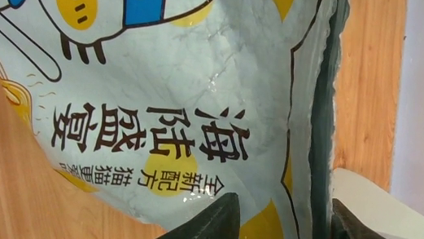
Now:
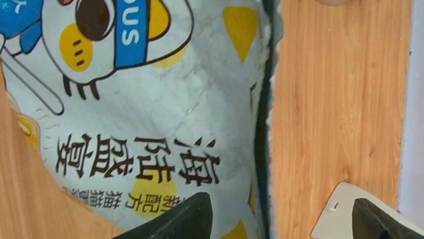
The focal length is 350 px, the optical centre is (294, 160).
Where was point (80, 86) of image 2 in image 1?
[82, 47]
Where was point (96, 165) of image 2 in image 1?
[101, 138]
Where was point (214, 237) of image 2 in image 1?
[243, 219]
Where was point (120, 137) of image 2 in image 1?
[129, 107]
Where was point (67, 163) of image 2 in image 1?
[66, 136]
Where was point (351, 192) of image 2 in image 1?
[346, 178]
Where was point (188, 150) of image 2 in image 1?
[212, 122]
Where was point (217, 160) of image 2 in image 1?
[246, 133]
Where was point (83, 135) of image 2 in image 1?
[85, 105]
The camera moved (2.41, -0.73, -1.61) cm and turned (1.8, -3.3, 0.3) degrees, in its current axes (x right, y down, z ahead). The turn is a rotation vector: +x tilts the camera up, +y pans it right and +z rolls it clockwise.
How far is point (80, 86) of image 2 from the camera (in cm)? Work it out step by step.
Match in image 1: (82, 47)
Lens distortion: small
Without the rotation = (82, 47) rotated by (-1.8, 3.3, -0.3) degrees = (110, 63)
Disparity in x = 110 - 80 = 30 px
Pixels from centre = 110 - 294 = -184 px
Depth = (focal length · move right - pixels from centre · move ahead) / disparity = (350 · 2.41 - (-184) · (-1.61)) / 30 = (843.5 - 296.24) / 30 = 547.26 / 30 = 18.2 cm
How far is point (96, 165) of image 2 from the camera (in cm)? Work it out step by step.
Match in image 1: (101, 138)
Lens distortion: small
Without the rotation = (101, 138) rotated by (-1.8, 3.3, -0.3) degrees = (127, 150)
Disparity in x = 127 - 96 = 31 px
Pixels from centre = 127 - 294 = -167 px
Depth = (focal length · move right - pixels from centre · move ahead) / disparity = (350 · 2.41 - (-167) · (-1.61)) / 31 = (843.5 - 268.87) / 31 = 574.63 / 31 = 18.5 cm
